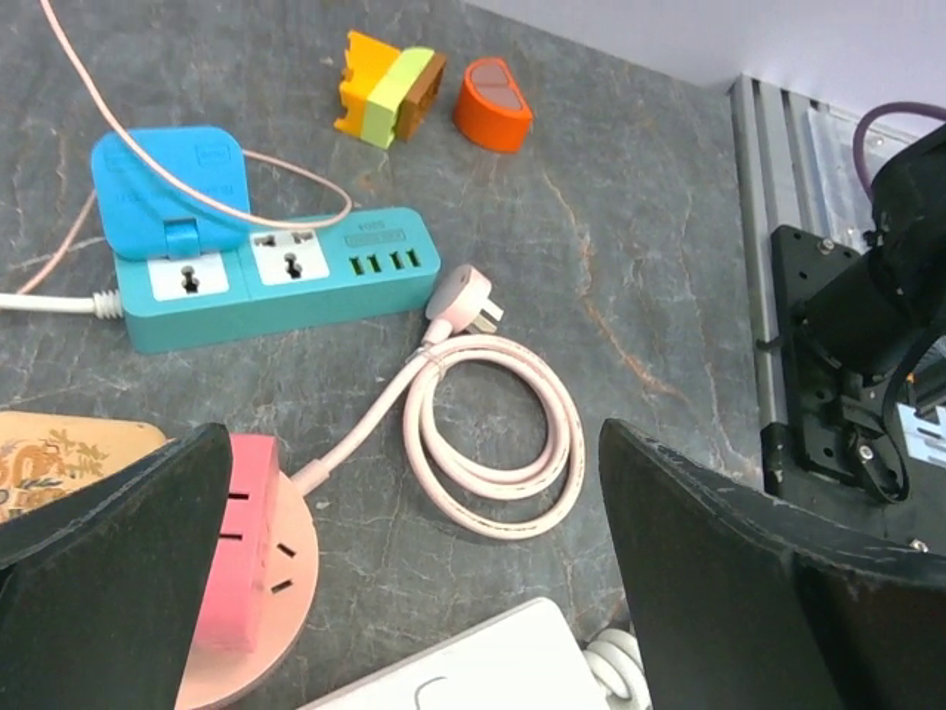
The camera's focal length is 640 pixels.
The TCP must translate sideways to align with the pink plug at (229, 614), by 2.1 in to the left.
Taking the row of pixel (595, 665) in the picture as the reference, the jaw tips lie above it.
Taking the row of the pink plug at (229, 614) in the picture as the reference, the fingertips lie above it.
